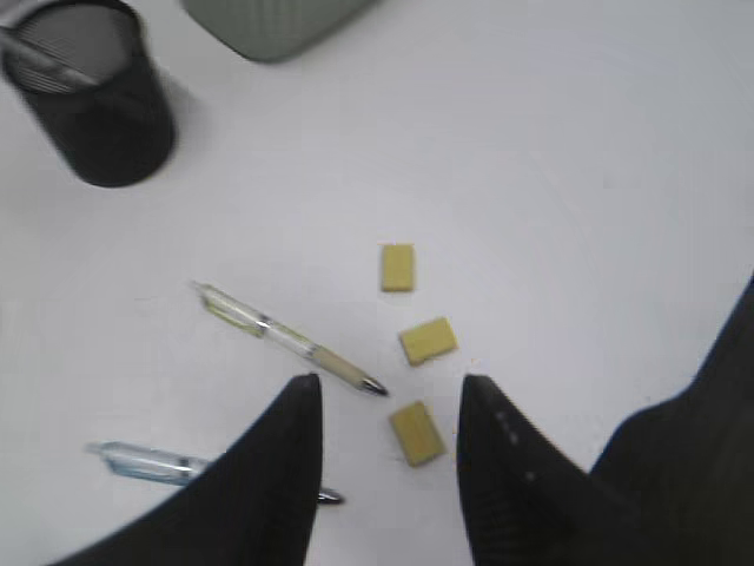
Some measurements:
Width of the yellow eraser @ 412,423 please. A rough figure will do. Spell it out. Two centimetres.
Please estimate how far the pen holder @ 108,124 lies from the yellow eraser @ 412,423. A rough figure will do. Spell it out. Twenty-six centimetres.
